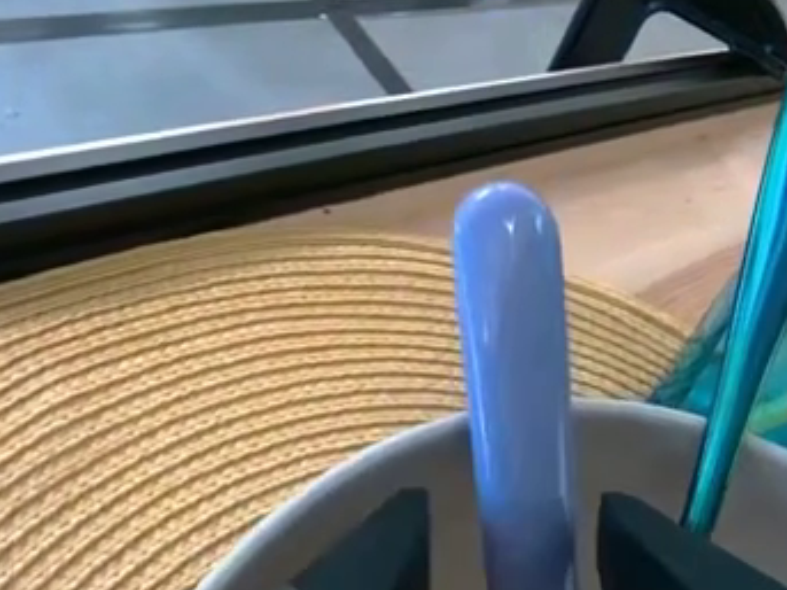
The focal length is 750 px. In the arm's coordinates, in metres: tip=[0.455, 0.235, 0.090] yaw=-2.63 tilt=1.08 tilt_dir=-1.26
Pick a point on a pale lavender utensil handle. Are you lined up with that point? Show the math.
Pale lavender utensil handle: pixel (510, 418)
Where the gripper would land if lowered vertically: (528, 532)
Offset right in the picture ~ -0.012 m
Offset up in the picture ~ 0.003 m
Picture right, in the arm's axes = (cos(yaw), sin(yaw)) = (cos(-2.63), sin(-2.63)) = (-0.872, -0.490)
Picture up, in the arm's axes = (-sin(yaw), cos(yaw)) = (0.490, -0.872)
Move = offset right * picture right + offset up * picture up = -0.012 * (-0.872, -0.490) + 0.003 * (0.490, -0.872) = (0.012, 0.003) m
Target = tip + move = (0.455, 0.235) + (0.012, 0.003) = (0.467, 0.238) m
Length of the move = sqrt(0.012**2 + 0.003**2) = 0.012 m
Lined up (within 0.02 m)? 0.012 < 0.02, so yes
